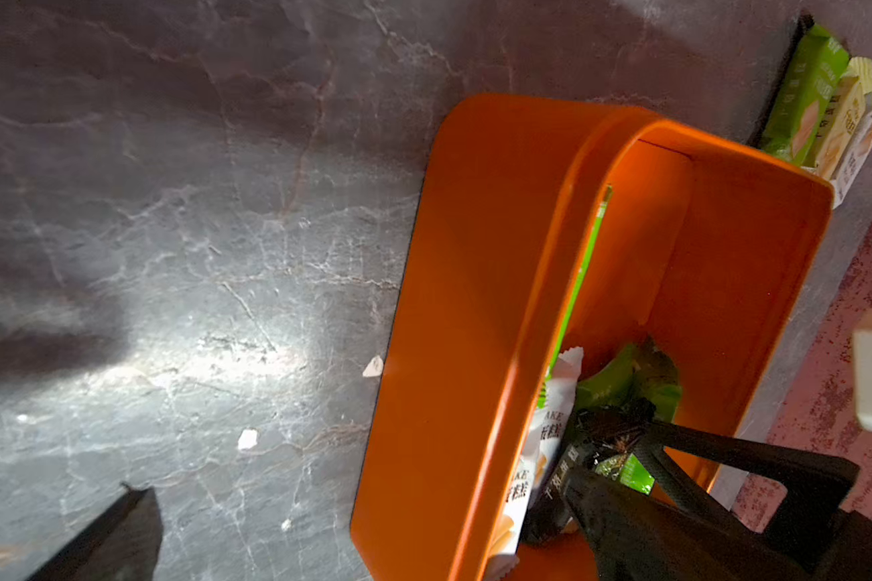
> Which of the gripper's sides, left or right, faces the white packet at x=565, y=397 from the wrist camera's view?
right
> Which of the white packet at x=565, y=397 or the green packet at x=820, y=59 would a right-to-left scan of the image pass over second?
the white packet
